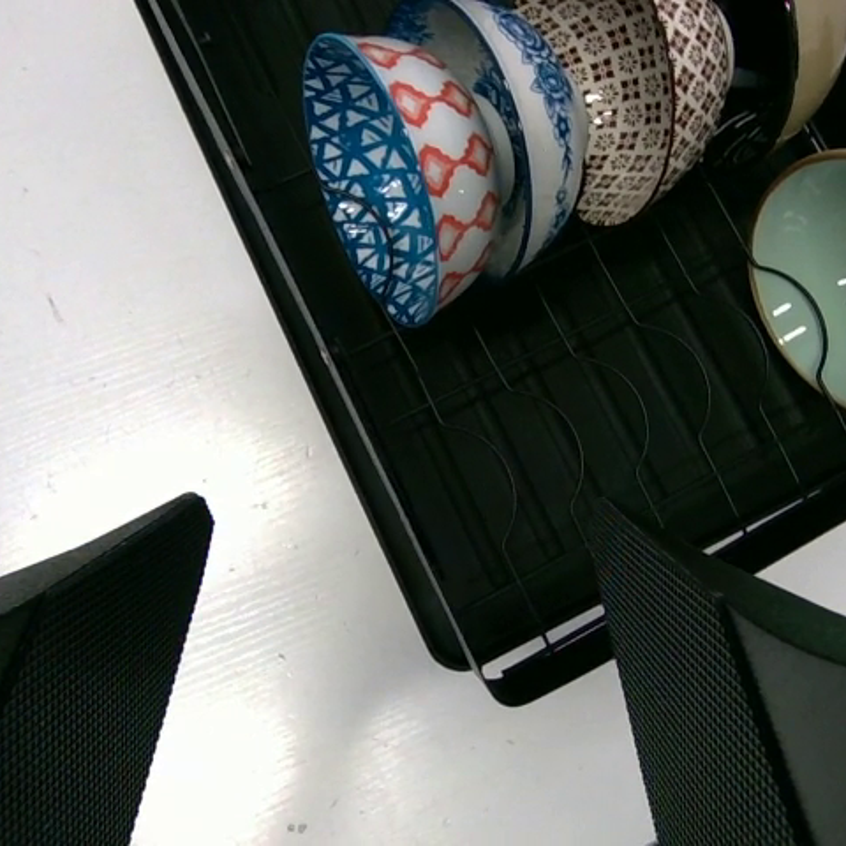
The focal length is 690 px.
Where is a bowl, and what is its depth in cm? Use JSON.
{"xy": [402, 228], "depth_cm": 32.8}
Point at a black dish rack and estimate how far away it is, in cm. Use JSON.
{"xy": [623, 378], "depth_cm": 35.4}
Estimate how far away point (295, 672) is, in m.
0.351
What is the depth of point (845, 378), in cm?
32.6
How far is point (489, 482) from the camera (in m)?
0.341
